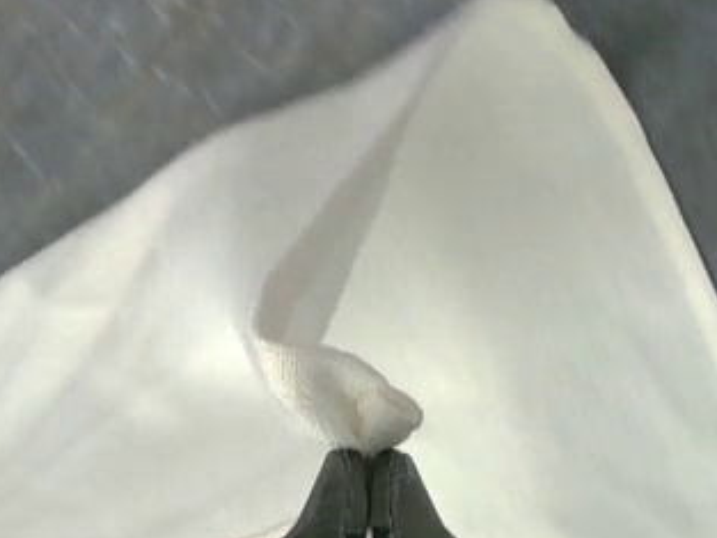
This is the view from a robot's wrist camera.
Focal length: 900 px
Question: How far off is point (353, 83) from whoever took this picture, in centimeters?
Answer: 32.4 centimeters

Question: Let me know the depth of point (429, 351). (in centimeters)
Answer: 29.0 centimeters

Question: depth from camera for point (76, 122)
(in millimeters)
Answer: 395 millimeters

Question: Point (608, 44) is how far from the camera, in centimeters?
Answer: 27.9 centimeters

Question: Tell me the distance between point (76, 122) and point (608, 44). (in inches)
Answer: 9.0 inches

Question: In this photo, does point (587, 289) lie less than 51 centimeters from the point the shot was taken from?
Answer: yep

